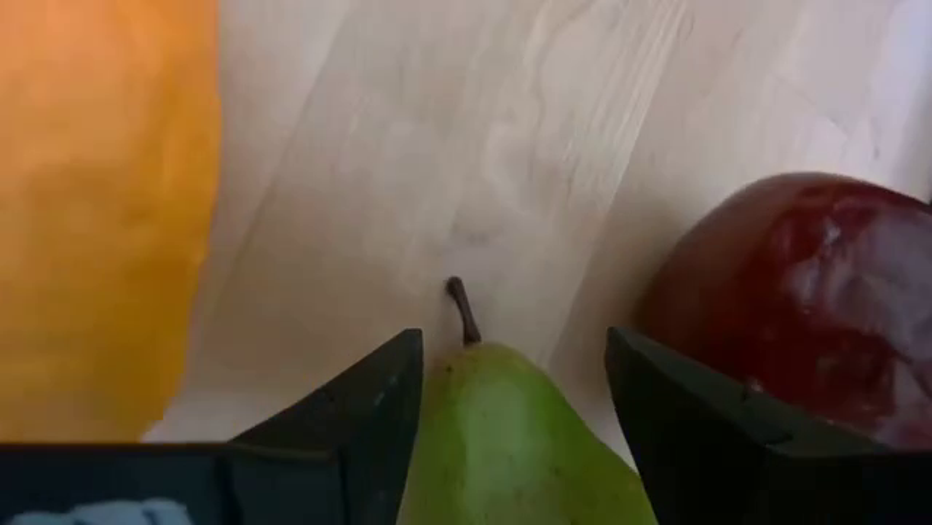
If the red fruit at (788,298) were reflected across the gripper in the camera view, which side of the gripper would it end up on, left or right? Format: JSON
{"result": "left"}
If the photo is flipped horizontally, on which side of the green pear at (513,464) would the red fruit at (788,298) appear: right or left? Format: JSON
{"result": "left"}
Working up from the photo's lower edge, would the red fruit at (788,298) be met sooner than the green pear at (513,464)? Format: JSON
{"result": "no"}
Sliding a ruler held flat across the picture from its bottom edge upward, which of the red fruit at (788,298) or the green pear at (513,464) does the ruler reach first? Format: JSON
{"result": "the green pear"}
